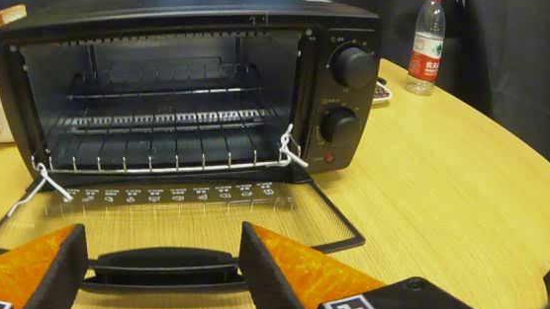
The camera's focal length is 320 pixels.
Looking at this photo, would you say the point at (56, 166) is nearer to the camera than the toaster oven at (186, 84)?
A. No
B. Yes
B. Yes

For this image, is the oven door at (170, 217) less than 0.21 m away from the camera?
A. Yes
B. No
B. No

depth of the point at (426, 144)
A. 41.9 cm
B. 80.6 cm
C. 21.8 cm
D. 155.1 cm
A. 41.9 cm

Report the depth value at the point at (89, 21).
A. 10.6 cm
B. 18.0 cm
B. 18.0 cm

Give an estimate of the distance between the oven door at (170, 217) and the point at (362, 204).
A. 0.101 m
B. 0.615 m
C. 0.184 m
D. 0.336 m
C. 0.184 m

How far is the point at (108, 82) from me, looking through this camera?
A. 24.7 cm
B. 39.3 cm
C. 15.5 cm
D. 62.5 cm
B. 39.3 cm

